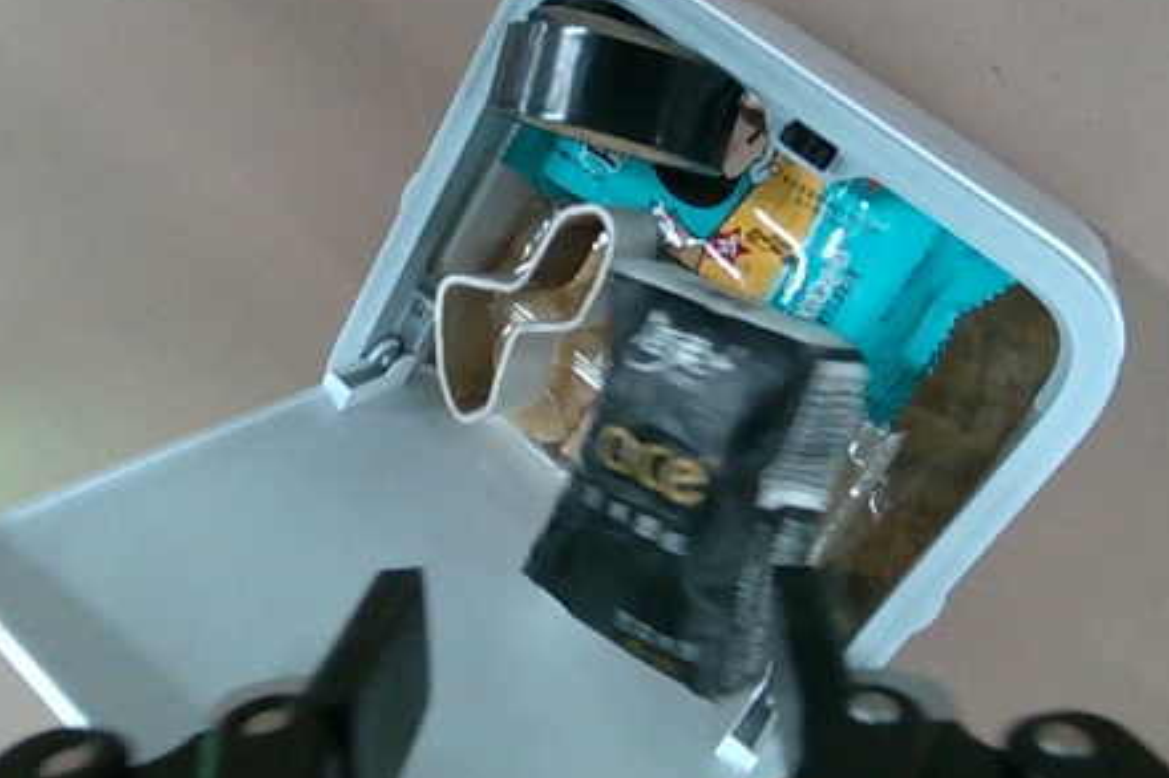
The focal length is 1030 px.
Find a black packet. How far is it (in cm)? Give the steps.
Position in the image: (729, 410)
Endpoints: (588, 441), (815, 531)
Apparent size = sqrt((815 - 588)**2 + (531 - 441)**2) = 244 px
True size ~ 4.8 cm
Depth = focal length * true size / apparent size = 1030 * 4.8 / 244 = 20.3 cm
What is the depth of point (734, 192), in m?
0.234
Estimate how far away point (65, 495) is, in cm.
21.7
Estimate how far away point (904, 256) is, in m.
0.220
